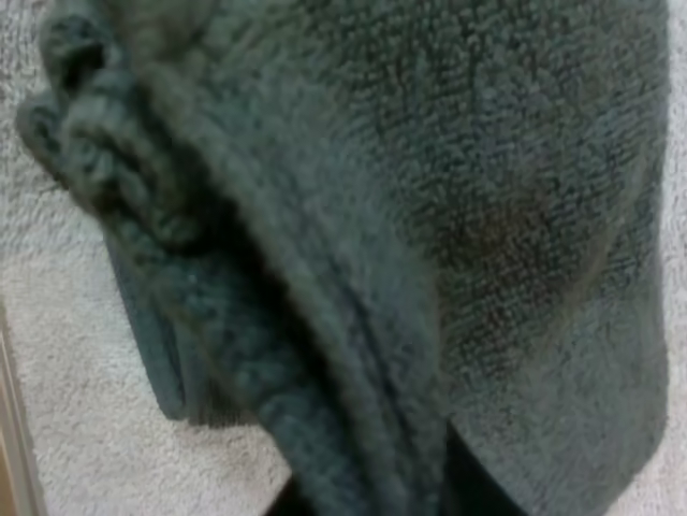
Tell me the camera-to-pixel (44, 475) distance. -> Approx. 23.8 cm
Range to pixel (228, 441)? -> Approx. 23.8 cm
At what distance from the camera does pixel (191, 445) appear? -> Approx. 23.7 cm
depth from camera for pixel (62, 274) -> Approx. 20.7 cm
